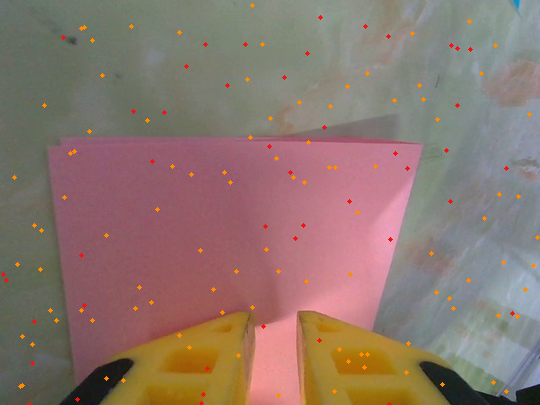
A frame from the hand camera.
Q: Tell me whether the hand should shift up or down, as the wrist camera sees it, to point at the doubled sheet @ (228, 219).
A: up
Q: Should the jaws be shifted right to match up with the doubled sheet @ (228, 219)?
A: Nope
